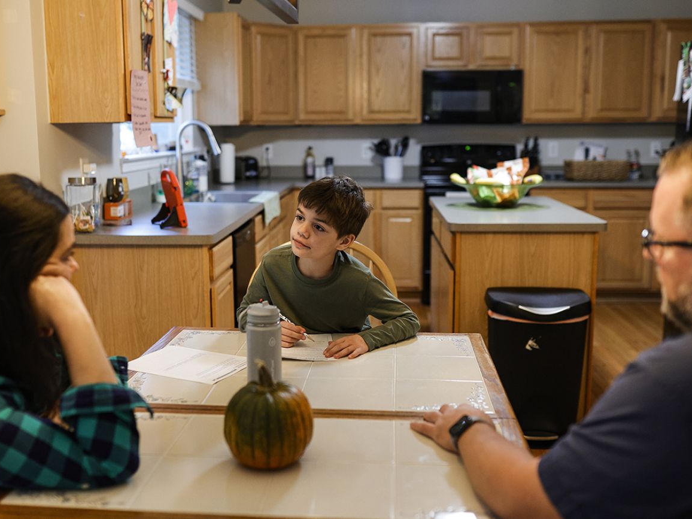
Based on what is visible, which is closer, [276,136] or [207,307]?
[207,307]

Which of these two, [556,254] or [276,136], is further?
[276,136]

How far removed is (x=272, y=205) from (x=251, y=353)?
10.2 feet

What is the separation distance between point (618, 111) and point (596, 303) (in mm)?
1439

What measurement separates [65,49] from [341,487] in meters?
2.33

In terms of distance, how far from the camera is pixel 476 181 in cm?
365

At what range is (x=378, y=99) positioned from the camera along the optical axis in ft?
18.6

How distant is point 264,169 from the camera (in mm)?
6126

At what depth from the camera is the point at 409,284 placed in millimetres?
5564

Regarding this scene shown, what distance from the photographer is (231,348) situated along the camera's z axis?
1.71 m

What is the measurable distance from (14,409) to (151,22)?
2.47 meters

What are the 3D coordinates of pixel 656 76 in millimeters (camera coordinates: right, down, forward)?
(2251, -1329, 5470)

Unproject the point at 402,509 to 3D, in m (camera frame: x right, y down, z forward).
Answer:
(0.07, 0.32, 0.97)

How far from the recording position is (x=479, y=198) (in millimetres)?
3680

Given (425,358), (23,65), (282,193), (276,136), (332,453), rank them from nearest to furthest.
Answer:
(332,453)
(425,358)
(23,65)
(282,193)
(276,136)

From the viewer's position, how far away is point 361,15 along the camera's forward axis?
19.3 feet

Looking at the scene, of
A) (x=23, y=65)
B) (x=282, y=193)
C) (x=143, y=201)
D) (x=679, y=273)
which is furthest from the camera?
(x=282, y=193)

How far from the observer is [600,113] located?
221 inches

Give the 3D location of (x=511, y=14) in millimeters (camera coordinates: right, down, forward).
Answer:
(1286, -1904, 5844)

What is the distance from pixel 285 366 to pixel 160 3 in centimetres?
223

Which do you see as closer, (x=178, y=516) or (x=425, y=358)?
(x=178, y=516)

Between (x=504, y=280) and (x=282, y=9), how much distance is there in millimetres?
1826

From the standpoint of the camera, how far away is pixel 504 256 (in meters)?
3.11
